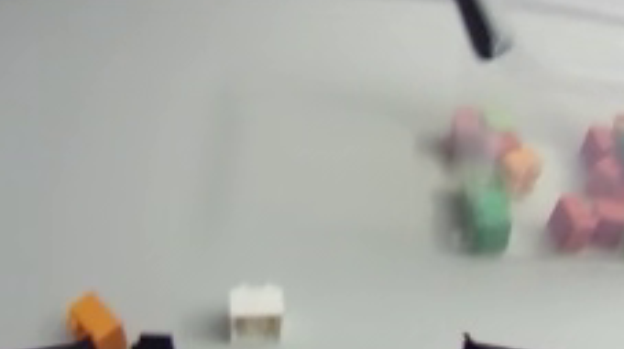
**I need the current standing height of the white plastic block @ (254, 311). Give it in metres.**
0.031 m

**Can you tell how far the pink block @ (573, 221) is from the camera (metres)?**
0.400 m

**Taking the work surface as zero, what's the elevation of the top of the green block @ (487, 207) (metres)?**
0.058 m

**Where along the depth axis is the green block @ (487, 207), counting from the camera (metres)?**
0.406 m

